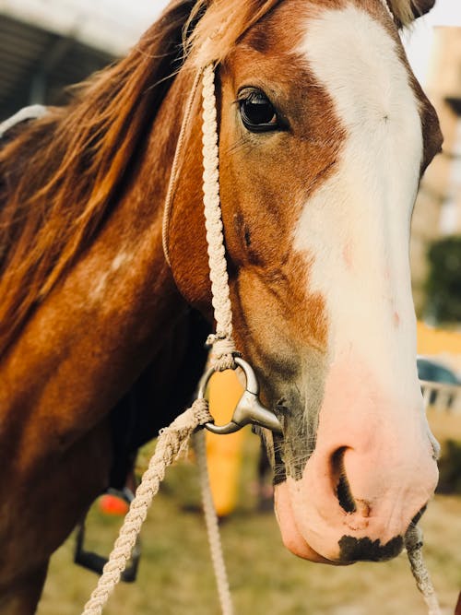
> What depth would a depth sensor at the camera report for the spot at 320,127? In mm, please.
930 millimeters
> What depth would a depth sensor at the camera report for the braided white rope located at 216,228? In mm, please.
1000 millimeters
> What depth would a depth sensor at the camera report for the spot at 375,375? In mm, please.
852 millimeters
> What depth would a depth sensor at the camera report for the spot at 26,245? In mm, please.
1269 millimeters
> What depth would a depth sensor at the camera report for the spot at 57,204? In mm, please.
1241 millimeters
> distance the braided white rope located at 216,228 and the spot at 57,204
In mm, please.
325 millimeters
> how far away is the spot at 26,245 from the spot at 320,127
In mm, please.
506 millimeters
